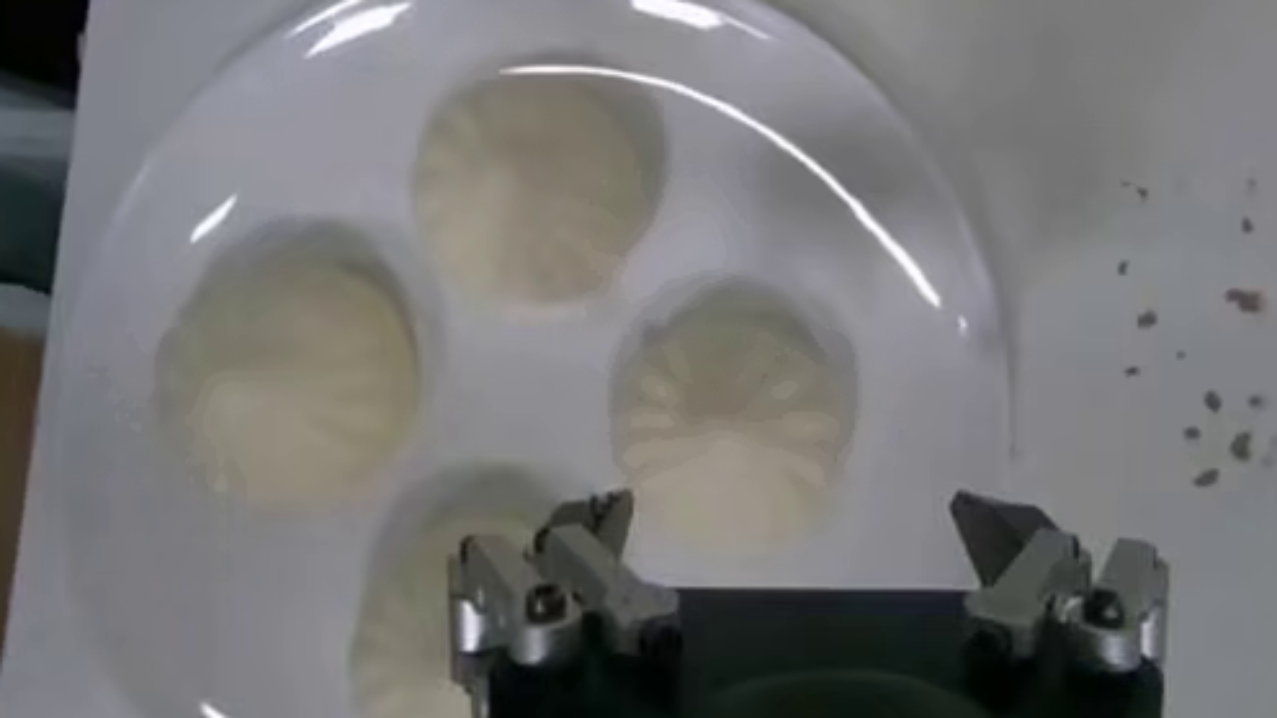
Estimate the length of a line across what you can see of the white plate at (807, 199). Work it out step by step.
Physical size ≈ 32.1 cm
Edges: (73, 476), (947, 191)
Size in the image = √((947 − 73)² + (476 − 191)²) = 919 px
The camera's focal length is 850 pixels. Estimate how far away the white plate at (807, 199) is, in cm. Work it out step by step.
Distance from the camera = focal length × physical size ÷ size in the image = 850 × 32.1 ÷ 919 = 29.7 cm
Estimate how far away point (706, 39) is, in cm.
30.6
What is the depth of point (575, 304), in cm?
31.0
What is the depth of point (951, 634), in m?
0.15
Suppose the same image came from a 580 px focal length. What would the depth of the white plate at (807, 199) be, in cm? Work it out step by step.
Distance from the camera = focal length × physical size ÷ size in the image = 580 × 32.1 ÷ 919 = 20.3 cm
